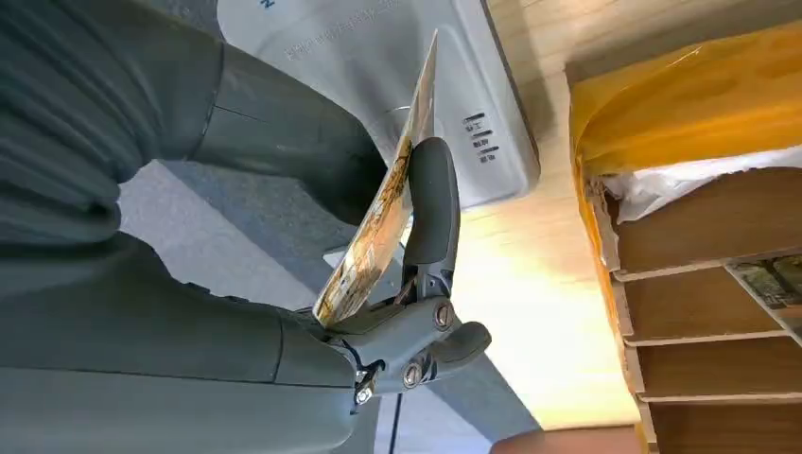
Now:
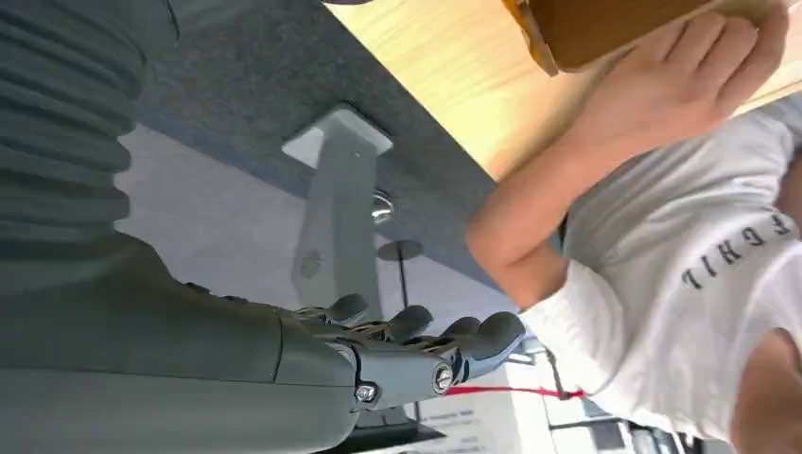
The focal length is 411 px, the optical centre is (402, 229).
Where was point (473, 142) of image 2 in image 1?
[532, 398]
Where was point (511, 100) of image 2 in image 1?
[582, 383]
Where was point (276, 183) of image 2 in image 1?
[306, 281]
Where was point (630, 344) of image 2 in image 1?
out of view
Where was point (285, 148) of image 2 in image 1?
[326, 257]
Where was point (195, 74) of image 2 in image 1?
[271, 177]
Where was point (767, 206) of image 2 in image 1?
out of view
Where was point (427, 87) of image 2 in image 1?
[505, 357]
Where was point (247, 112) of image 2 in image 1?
[304, 217]
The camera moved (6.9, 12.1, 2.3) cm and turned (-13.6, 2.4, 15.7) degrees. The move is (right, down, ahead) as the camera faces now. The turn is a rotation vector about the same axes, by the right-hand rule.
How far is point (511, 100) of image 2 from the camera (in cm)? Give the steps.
Match in image 1: (582, 383)
Lens distortion: small
Without the rotation = (582, 383) rotated by (13.6, -2.4, -15.7) degrees = (575, 231)
Disparity in y = 231 - 100 = 131 px
Pixels from centre = 231 - 229 = 2 px
Depth = (focal length * move down - pixels from centre * move ahead) / disparity = (411 * 12.1 - 2 * 2.3) / 131 = (4973.1 - 4.6) / 131 = 4968.5 / 131 = 37.9 cm
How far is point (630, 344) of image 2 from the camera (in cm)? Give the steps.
Match in image 1: out of view, so can't triangulate
Depth by eye ~ 56.7 cm
